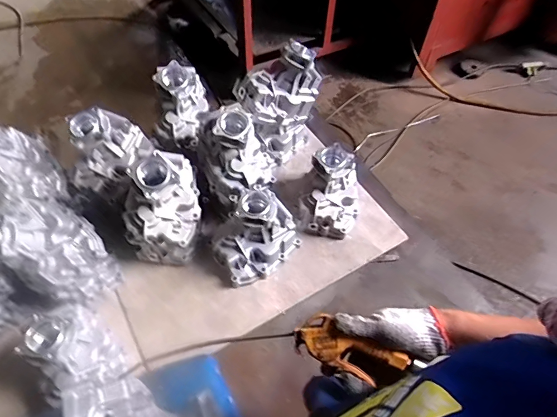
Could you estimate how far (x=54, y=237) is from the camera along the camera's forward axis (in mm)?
937

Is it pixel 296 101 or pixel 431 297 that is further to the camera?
pixel 296 101

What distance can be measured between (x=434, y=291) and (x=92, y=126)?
1.010 m

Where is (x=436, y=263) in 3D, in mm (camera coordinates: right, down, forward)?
(464, 163, 1177)

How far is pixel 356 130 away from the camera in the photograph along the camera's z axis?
84.08 inches

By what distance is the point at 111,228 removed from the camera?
3.897 feet

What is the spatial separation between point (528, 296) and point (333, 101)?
52.23 inches

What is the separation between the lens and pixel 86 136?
99.7cm

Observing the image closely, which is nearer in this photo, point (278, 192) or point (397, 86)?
point (278, 192)

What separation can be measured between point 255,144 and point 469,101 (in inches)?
68.44

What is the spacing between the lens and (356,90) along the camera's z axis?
2.290 m

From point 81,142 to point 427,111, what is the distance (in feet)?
6.144

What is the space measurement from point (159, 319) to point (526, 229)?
164.4cm

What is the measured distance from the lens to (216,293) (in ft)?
3.499

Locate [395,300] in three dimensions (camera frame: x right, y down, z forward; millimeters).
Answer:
(327, 255, 1113)

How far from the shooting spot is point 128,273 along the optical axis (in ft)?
3.716

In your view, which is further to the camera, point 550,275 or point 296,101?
point 550,275

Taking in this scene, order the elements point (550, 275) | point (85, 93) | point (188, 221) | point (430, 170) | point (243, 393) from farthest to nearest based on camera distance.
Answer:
point (85, 93), point (430, 170), point (550, 275), point (188, 221), point (243, 393)

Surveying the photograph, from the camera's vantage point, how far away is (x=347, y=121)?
83.29 inches

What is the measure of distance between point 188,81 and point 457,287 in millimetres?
959

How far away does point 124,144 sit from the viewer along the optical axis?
1.093m

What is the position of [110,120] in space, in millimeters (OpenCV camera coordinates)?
(-443, -232, 1055)

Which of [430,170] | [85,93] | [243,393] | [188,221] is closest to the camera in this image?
[243,393]
